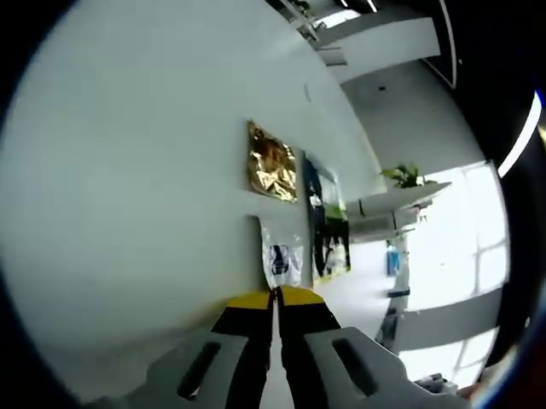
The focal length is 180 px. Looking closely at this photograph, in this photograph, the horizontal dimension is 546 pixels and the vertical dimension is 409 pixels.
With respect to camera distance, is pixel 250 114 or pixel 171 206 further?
pixel 250 114

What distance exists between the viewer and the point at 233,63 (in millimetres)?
140

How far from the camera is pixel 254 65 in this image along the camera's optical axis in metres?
0.169

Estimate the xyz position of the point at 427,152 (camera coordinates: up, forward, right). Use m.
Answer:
(0.738, 1.802, 2.130)

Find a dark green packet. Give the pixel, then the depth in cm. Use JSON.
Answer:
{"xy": [328, 231], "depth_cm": 20.4}

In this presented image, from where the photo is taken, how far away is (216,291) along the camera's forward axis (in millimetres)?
92

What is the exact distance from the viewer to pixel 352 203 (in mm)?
257

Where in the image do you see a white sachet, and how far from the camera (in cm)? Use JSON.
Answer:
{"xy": [281, 256], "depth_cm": 12.9}

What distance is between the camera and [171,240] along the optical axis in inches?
3.12

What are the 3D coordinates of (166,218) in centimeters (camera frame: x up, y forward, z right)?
(-0.7, 7.9, -5.5)

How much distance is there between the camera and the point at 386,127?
224.4cm

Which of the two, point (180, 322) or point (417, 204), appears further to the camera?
point (417, 204)

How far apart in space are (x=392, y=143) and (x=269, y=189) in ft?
9.205

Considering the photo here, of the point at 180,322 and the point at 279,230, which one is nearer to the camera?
the point at 180,322

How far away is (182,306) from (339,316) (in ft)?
0.734

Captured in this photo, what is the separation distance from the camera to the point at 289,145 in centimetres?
18.4

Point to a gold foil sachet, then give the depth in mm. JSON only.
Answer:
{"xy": [271, 162], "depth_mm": 147}

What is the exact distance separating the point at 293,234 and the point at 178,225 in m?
0.098

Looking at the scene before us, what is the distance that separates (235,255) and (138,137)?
9.0 centimetres

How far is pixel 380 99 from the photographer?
2.317 meters

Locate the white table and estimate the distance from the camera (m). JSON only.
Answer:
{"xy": [128, 187], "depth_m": 0.065}
